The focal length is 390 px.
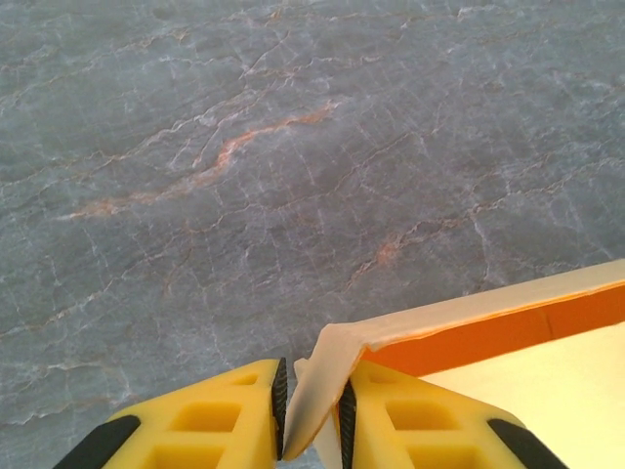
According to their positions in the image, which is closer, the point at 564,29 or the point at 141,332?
the point at 141,332

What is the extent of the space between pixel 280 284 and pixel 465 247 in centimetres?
11.4

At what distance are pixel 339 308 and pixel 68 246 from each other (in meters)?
0.15

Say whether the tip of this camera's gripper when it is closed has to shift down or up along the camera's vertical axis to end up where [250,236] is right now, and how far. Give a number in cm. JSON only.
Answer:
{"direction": "up", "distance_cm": 3.4}

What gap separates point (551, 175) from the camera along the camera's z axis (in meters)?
0.26

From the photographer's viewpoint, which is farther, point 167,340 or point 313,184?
point 313,184

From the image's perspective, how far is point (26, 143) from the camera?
223 millimetres

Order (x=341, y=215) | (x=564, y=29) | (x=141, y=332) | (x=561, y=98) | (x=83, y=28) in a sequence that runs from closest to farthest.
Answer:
(x=141, y=332), (x=341, y=215), (x=83, y=28), (x=561, y=98), (x=564, y=29)

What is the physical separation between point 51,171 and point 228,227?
107 millimetres

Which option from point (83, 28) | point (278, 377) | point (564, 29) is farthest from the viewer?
point (564, 29)

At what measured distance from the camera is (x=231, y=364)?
0.20m

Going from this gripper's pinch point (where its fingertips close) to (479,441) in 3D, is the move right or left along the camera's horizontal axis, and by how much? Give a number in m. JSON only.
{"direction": "right", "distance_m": 0.025}

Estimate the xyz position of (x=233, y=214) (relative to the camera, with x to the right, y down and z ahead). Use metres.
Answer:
(-0.043, -0.012, 0.223)

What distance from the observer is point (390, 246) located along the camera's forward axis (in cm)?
22.7

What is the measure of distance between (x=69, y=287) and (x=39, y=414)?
61mm

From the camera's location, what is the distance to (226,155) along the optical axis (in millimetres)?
234

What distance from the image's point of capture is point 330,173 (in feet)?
0.78

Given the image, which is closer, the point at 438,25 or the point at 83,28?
the point at 83,28

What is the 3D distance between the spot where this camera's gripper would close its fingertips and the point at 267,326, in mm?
114

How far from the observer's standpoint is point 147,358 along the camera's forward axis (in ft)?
0.64

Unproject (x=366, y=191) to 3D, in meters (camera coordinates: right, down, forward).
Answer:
(0.036, -0.027, 0.236)

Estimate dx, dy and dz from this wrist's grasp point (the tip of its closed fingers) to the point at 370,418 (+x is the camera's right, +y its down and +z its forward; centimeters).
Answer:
(0.9, -0.4, -2.9)

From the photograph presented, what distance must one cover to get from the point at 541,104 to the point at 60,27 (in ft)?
1.10

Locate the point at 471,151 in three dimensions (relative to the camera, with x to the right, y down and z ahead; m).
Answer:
(0.109, -0.055, 0.254)

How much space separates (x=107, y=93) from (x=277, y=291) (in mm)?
165

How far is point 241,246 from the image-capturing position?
8.55 inches

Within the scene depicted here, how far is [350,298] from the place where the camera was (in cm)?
21.4
